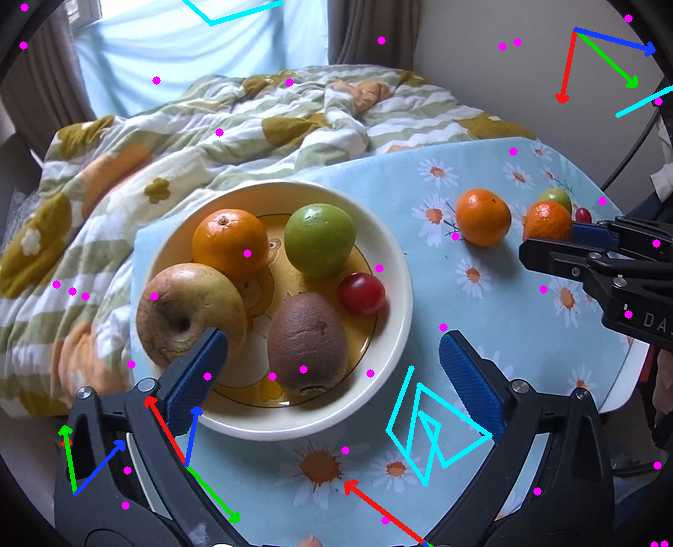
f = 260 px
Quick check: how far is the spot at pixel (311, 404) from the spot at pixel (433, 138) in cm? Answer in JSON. {"estimate_cm": 66.2}
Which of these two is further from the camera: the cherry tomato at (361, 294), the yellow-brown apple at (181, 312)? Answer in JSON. {"estimate": "cherry tomato"}
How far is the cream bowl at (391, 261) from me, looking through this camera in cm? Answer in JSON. {"estimate_cm": 18.2}
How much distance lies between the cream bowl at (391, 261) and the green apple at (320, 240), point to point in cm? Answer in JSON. {"estimate_cm": 5.4}
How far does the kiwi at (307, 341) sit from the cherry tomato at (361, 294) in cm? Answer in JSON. {"estimate_cm": 4.8}
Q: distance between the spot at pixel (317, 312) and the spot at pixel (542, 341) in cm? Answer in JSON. {"estimate_cm": 20.9}
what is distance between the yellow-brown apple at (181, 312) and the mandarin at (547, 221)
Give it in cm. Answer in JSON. {"estimate_cm": 21.1}
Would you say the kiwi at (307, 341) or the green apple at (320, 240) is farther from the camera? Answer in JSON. {"estimate": "green apple"}
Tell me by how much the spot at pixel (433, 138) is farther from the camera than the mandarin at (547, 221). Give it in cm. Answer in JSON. {"estimate_cm": 48.5}
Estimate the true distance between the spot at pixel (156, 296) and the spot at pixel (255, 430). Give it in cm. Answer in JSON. {"estimate_cm": 9.2}
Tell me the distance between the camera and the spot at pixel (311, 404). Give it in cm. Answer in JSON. {"estimate_cm": 14.4}
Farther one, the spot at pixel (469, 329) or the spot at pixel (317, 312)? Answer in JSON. {"estimate": "spot at pixel (469, 329)"}
